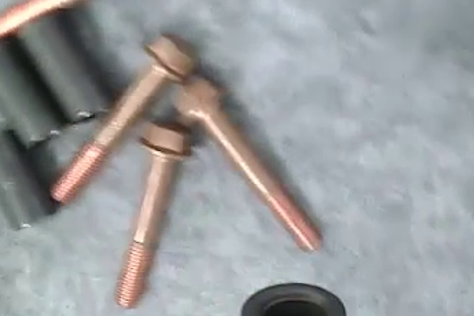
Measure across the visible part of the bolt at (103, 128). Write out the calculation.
Real size ≈ 6.8 cm
Endpoints: (59, 177), (183, 43)
Size in the image = sqrt((183 - 59)^2 + (177 - 43)^2) = 183 px
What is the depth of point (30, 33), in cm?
20.7
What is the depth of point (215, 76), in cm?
22.3
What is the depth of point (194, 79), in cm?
21.5
